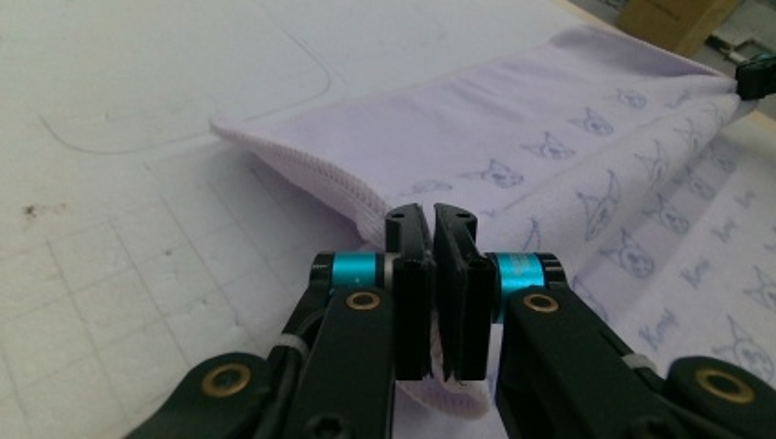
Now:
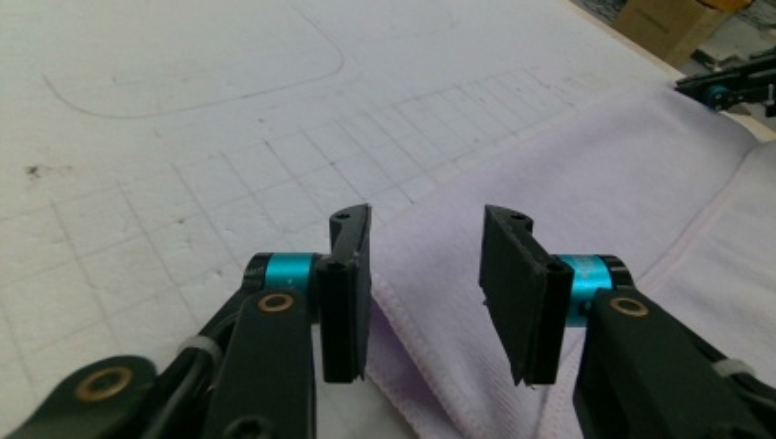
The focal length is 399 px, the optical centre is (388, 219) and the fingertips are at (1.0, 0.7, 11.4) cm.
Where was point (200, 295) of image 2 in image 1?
[185, 324]
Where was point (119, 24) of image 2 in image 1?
[113, 60]
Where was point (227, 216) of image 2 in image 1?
[213, 246]
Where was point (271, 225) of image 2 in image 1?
[255, 253]
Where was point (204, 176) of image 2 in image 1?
[191, 207]
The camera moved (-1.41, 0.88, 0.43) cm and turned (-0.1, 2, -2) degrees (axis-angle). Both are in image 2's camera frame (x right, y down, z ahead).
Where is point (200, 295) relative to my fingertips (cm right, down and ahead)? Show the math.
Match in image 1: (185, 324)
Lens distortion: small
Without the rotation = (185, 324) rotated by (0.1, -2, 2) degrees = (164, 318)
Disparity in x = 164 - 200 = -36 px
Pixels from centre = 164 - 388 = -224 px
Depth = (focal length · move right - pixels from centre · move ahead) / disparity = (399 · (-1.41) - (-224) · 0.43) / (-36) = (-562.59 - (-96.32)) / (-36) = -466.27 / (-36) = 13.0 cm
Right of the camera = (x - centre x) · depth / focal length = (200 - 388) · 13.0 / 399 = -6.1 cm
Down from the camera = (y - centre y) · depth / focal length = (295 - 219) · 13.0 / 399 = 2.5 cm
Offset = (right, down, depth) - fingertips = (-6.1, 2.5, 13.0) - (1.0, 0.7, 11.4) = (-7.1, 1.8, 1.6) cm
Between the fingers? no
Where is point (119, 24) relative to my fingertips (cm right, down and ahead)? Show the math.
Match in image 1: (113, 60)
Lens distortion: small
Without the rotation = (113, 60) rotated by (0.1, -2, 2) degrees = (98, 45)
Disparity in x = 98 - 119 = -21 px
Pixels from centre = 98 - 388 = -290 px
Depth = (focal length · move right - pixels from centre · move ahead) / disparity = (399 · (-1.41) - (-290) · 0.43) / (-21) = (-562.59 - (-124.7)) / (-21) = -437.89 / (-21) = 20.9 cm
Right of the camera ≈ -14.3 cm
Down from the camera ≈ -10.3 cm
Offset = (right, down, depth) - fingertips = (-14.3, -10.3, 20.9) - (1.0, 0.7, 11.4) = (-15.3, -11.0, 9.5) cm
Between the fingers? no
